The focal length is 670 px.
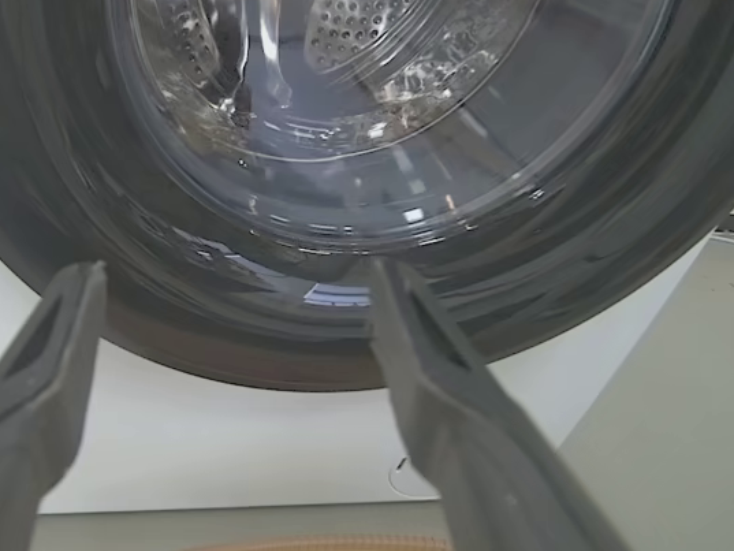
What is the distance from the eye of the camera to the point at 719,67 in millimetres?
379

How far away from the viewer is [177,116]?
1.100 feet

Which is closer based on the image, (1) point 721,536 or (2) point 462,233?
(2) point 462,233

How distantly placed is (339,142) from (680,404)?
622 mm

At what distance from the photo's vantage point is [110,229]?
1.095 ft

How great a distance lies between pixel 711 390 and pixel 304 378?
0.628m

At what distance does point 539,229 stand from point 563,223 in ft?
0.047

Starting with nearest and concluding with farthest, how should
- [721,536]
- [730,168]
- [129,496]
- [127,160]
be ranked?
[127,160]
[730,168]
[129,496]
[721,536]

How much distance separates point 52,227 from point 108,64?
9.0 centimetres

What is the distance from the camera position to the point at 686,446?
2.614 feet

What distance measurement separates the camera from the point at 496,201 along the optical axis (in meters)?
0.421

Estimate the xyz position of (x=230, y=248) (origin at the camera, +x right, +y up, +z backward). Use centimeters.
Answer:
(-8.0, 1.5, -37.6)

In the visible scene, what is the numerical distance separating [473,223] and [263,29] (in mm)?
175

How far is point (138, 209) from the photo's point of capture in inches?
13.34

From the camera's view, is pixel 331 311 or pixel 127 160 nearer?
pixel 127 160

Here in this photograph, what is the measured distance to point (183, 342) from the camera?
390mm

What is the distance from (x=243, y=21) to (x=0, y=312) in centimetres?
22.3

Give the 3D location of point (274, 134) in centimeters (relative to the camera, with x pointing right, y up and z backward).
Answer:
(-5.4, 8.1, -37.3)

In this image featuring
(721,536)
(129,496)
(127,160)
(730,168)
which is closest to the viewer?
(127,160)

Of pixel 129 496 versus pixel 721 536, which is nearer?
pixel 129 496

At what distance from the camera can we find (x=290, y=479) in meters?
0.564

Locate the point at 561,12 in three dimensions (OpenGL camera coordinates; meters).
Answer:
(0.110, 0.150, -0.384)

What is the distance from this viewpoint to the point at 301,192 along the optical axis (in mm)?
392
